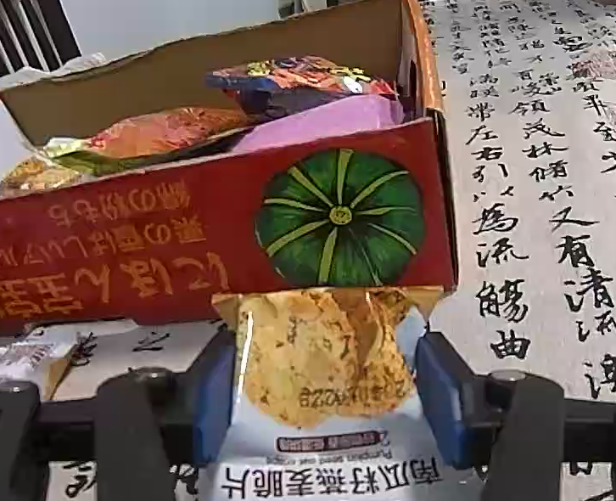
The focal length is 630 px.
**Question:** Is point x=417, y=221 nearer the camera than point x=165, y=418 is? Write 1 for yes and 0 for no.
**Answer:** 0

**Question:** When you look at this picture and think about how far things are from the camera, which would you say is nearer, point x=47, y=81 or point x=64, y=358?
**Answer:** Point x=64, y=358.

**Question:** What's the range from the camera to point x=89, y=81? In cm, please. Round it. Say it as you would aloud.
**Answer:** Forty-three centimetres.

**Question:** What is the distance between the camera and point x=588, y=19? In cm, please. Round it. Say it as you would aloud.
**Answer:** Forty-eight centimetres.

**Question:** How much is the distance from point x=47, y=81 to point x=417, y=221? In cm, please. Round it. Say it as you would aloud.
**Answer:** Thirty-four centimetres.

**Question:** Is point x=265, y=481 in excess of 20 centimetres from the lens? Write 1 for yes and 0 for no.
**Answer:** 0

